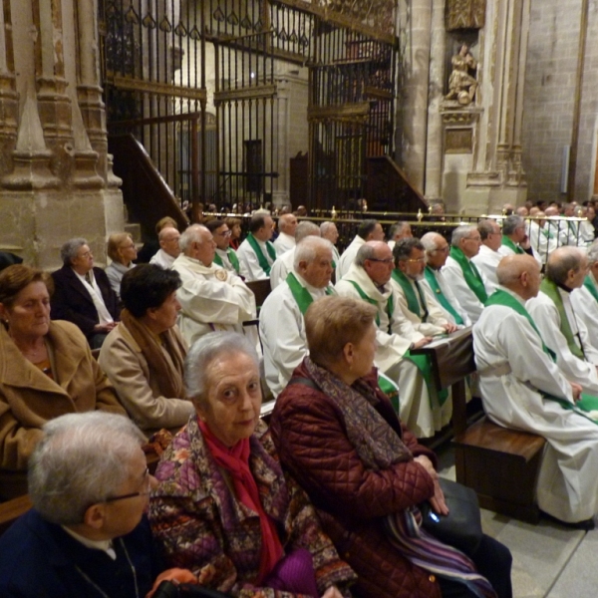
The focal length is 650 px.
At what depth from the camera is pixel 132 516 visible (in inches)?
58.4

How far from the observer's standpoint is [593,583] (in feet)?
9.43

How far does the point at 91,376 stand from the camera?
261 cm

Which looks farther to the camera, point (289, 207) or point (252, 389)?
point (289, 207)

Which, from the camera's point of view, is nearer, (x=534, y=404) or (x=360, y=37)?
(x=534, y=404)

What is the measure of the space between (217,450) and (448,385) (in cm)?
191

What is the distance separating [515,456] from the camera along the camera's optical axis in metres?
3.24

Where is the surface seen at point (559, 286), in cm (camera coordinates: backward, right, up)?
(-430, 172, 8)

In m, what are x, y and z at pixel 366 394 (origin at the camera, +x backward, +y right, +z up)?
(-2.39, 0.25, -0.35)

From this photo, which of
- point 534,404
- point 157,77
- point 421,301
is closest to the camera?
point 534,404

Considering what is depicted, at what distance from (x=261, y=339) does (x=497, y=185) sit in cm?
940

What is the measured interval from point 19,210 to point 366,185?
295 inches

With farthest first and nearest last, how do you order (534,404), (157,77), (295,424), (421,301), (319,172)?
(319,172) → (157,77) → (421,301) → (534,404) → (295,424)

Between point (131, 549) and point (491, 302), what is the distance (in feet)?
8.51

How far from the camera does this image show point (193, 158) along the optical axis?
703 centimetres

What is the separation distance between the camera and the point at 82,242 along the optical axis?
4832mm

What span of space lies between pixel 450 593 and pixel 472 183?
11.2 m

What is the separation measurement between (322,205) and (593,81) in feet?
25.4

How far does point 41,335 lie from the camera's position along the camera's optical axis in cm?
257

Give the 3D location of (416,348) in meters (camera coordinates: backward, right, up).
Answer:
(-3.68, 0.66, -0.28)

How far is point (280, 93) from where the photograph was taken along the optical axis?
15.6 meters

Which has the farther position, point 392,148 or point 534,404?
point 392,148

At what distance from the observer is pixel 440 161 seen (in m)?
12.7
